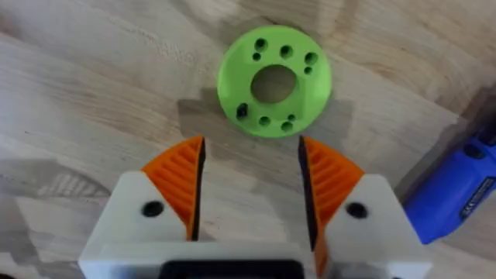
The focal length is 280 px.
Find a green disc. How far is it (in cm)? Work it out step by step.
Location: (274, 45)
Opposite edges: (218, 81), (331, 81)
Size in the image = 331 - 218 = 113 px
Physical size ≈ 8.6 cm
Distance = focal length · physical size / size in the image = 280 · 8.6 / 113 = 21.3 cm
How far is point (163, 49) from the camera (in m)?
0.219
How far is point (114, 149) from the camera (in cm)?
25.9
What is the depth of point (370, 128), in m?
0.261
